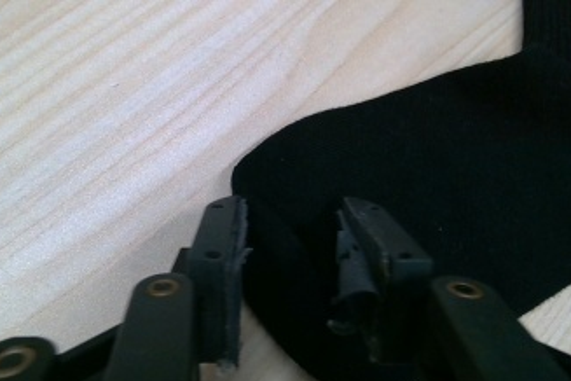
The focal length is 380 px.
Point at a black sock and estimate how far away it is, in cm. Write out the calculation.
Pixel: (488, 152)
Opposite edges: (405, 90), (522, 311)
Size in pixels = sqrt((522 - 405)^2 + (311 - 90)^2) = 250 px
Physical size ≈ 7.6 cm
Depth = focal length * physical size / size in pixels = 380 * 7.6 / 250 = 11.6 cm
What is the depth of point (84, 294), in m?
0.104
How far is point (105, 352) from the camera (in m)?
0.065
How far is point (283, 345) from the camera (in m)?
0.104
